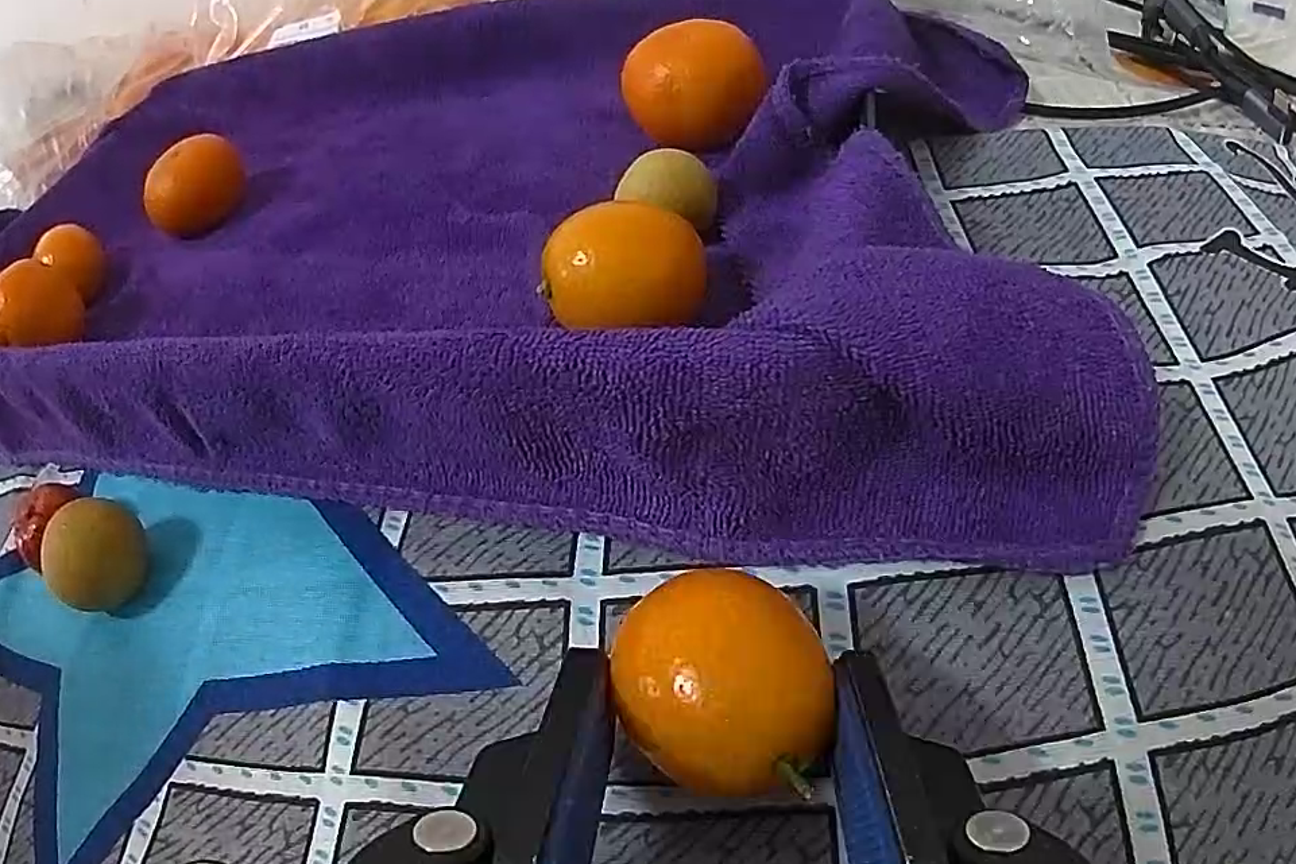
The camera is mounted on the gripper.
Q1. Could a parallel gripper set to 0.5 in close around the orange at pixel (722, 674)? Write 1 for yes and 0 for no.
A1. 0

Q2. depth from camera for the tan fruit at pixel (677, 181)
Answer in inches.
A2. roughly 7.5 in

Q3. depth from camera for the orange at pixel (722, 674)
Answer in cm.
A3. roughly 10.3 cm

